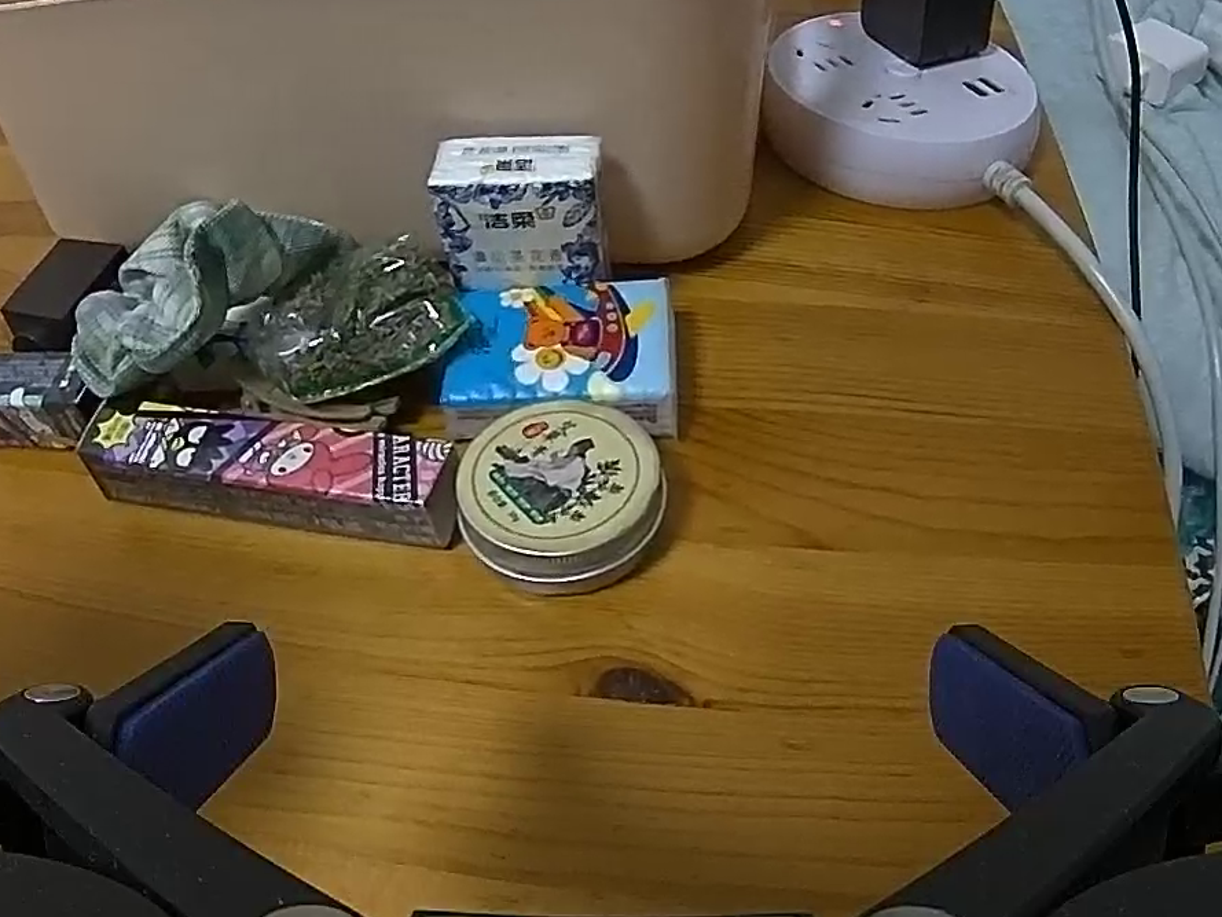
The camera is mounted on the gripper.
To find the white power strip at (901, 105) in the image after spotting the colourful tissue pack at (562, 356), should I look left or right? right
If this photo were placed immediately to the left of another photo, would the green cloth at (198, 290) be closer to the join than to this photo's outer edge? no
